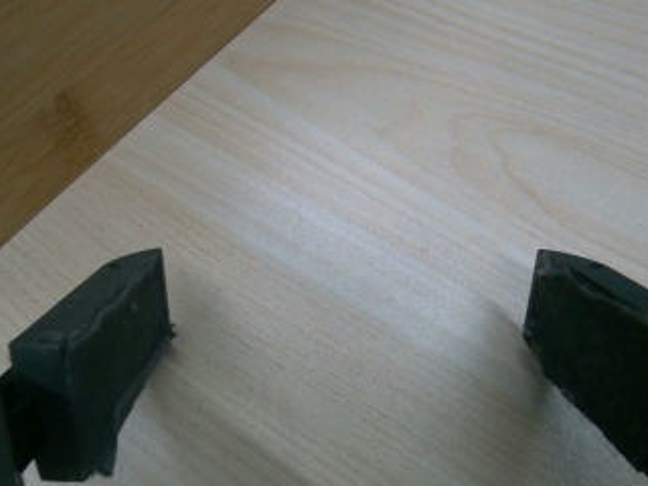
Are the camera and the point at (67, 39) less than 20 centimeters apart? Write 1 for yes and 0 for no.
1

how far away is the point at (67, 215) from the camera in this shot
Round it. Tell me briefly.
11 centimeters, roughly.

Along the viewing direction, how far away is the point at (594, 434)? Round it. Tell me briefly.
Depth: 9 centimeters.

